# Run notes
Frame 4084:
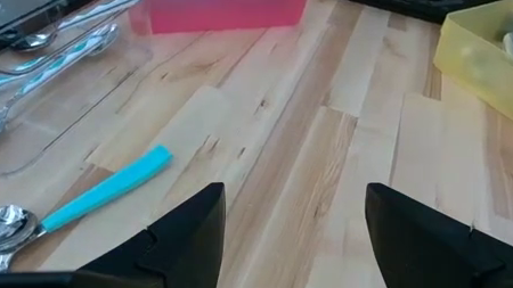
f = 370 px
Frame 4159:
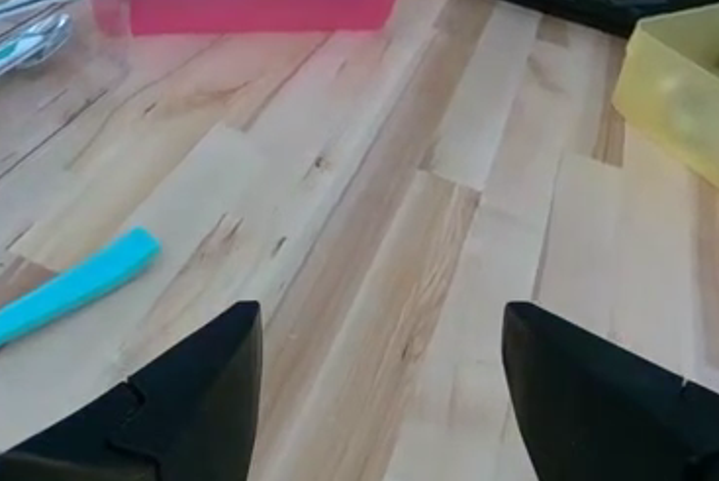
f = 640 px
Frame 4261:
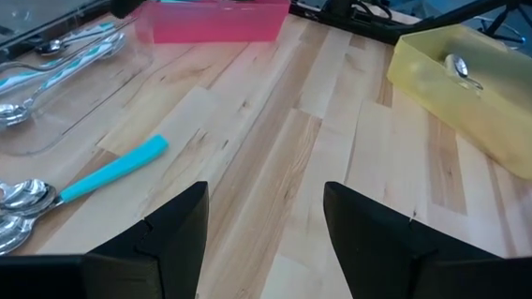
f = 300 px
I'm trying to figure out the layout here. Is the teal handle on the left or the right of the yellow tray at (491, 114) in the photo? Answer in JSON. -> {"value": "left"}
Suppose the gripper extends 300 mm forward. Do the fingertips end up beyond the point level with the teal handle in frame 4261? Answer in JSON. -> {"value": true}
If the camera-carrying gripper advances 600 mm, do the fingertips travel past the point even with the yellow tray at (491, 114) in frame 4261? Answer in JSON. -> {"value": true}
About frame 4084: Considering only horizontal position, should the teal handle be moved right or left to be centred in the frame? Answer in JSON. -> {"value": "right"}
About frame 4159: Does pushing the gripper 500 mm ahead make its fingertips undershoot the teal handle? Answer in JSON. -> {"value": false}
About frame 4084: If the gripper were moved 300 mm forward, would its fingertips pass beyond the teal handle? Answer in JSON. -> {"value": true}
